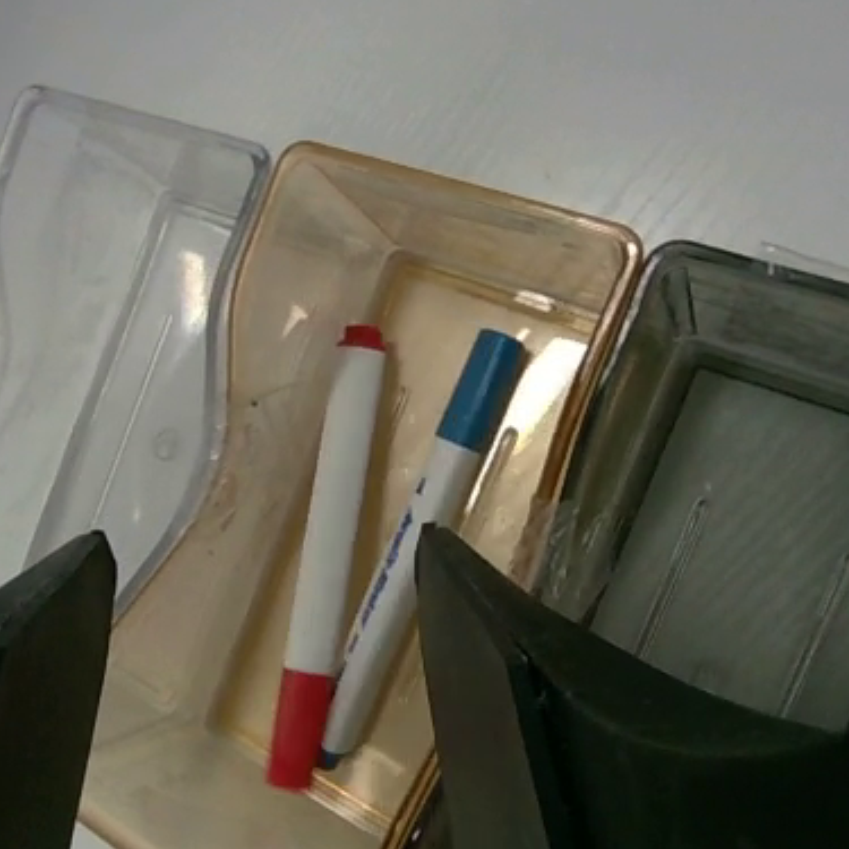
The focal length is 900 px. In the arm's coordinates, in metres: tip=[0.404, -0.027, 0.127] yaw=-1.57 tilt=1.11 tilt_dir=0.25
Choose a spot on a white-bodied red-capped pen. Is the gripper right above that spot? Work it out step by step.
White-bodied red-capped pen: at (318, 614)
Spot straight below the gripper: (448, 568)
Offset right in the picture ~ -0.031 m
Offset up in the picture ~ -0.011 m
Picture right, in the arm's axes = (cos(yaw), sin(yaw)) = (cos(-1.57), sin(-1.57)) = (0.001, -1.000)
Picture up, in the arm's axes = (-sin(yaw), cos(yaw)) = (1.000, 0.001)
Move = offset right * picture right + offset up * picture up = -0.031 * (0.001, -1.000) + (-0.011) * (1.000, 0.001) = (-0.011, 0.031) m
Target = tip + move = (0.404, -0.027) + (-0.011, 0.031) = (0.393, 0.004) m
Distance to move = sqrt((-0.011)**2 + 0.031**2) = 0.033 m
Lined up (within 0.02 m)? 0.033 >= 0.02, so no
